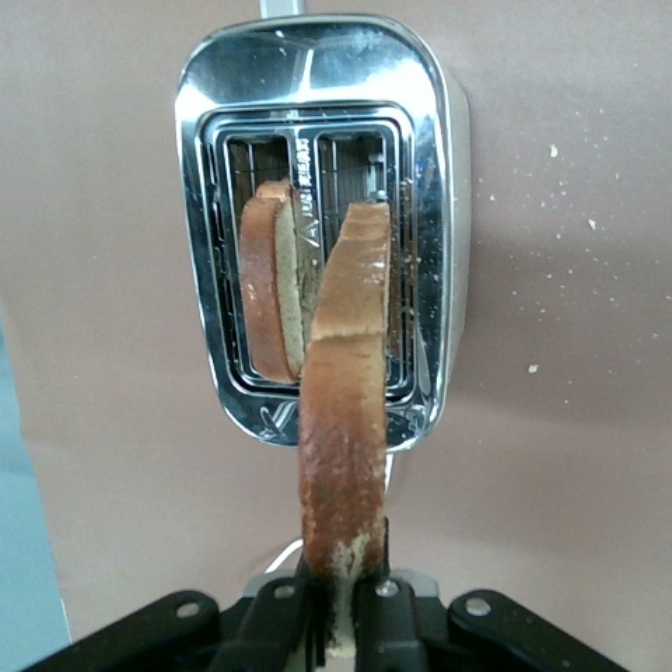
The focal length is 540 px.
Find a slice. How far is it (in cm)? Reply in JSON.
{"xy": [346, 419], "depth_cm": 11.4}
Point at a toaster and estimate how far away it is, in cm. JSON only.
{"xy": [322, 55], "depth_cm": 26.5}
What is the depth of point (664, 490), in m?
0.503
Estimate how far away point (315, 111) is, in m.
0.275
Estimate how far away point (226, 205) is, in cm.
30.4
